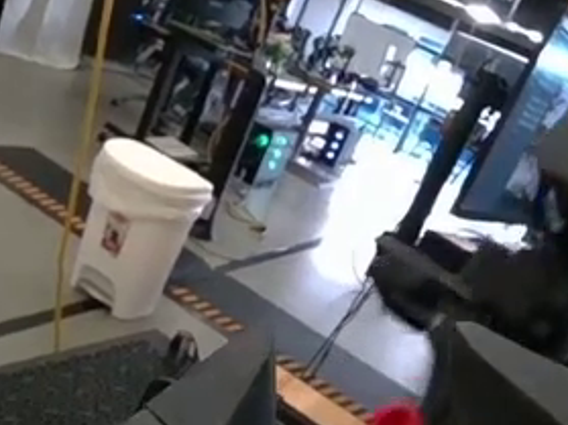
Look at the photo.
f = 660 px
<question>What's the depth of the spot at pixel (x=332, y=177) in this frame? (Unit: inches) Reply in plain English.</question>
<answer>The distance from the camera to the spot at pixel (x=332, y=177) is 239.8 inches.</answer>
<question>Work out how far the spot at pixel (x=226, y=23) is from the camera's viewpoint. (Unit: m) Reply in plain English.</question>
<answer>Along the camera's viewing axis, the spot at pixel (x=226, y=23) is 4.477 metres out.</answer>
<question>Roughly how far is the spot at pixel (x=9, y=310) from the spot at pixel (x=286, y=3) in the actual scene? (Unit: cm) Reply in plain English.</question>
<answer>The Euclidean distance from the spot at pixel (x=9, y=310) to the spot at pixel (x=286, y=3) measures 374.3 centimetres.</answer>
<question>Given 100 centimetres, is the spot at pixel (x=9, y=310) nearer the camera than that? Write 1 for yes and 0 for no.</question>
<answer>0</answer>
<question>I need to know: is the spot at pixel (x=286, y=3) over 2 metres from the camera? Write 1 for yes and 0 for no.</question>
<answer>1</answer>
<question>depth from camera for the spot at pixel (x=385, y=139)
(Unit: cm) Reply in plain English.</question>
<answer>The range from the camera to the spot at pixel (x=385, y=139) is 567.0 centimetres.</answer>
